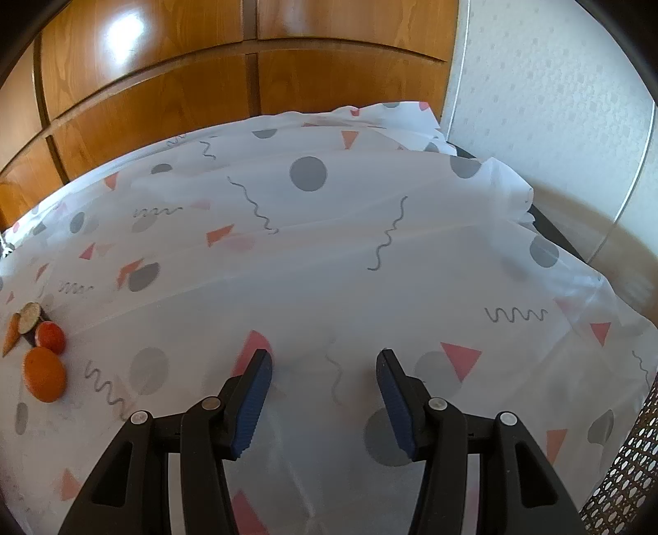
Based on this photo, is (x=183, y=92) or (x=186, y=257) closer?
(x=186, y=257)

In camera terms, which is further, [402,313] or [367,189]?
[367,189]

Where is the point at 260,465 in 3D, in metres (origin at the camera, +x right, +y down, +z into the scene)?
(-0.029, 0.082, 0.093)

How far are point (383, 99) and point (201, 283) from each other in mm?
449

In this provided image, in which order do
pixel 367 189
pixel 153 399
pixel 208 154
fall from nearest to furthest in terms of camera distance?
pixel 153 399 → pixel 367 189 → pixel 208 154

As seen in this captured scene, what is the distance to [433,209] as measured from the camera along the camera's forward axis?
195mm

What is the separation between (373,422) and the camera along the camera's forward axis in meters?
0.108

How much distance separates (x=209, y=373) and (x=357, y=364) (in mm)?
80

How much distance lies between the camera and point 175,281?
159 mm

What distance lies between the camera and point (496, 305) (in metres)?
0.153

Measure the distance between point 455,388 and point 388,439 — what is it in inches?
1.87

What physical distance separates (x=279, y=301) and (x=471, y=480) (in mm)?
149

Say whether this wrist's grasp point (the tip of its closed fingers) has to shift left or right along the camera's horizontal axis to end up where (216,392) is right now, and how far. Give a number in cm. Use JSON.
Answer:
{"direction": "left", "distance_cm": 5.7}

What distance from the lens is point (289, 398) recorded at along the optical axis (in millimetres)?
116

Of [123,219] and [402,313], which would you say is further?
[123,219]

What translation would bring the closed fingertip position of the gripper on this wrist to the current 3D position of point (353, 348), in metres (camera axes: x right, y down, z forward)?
(0.015, -0.003, 0.005)

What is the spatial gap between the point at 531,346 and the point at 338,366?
138 mm

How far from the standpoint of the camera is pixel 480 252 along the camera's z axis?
0.185 m

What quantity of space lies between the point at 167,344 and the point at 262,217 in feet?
0.419

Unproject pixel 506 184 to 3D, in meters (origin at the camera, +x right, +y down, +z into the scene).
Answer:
(0.164, -0.092, 0.169)

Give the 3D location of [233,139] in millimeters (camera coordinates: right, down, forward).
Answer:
(-104, -172, 246)

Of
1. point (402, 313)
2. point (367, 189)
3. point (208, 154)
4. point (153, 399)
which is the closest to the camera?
point (153, 399)

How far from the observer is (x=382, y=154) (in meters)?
0.185

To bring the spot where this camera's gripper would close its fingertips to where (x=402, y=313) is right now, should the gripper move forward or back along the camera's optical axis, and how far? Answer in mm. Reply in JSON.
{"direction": "forward", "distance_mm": 19}

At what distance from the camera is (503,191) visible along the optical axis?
0.560 feet

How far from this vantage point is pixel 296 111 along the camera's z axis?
1.152 feet

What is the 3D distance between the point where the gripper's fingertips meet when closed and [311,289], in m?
0.046
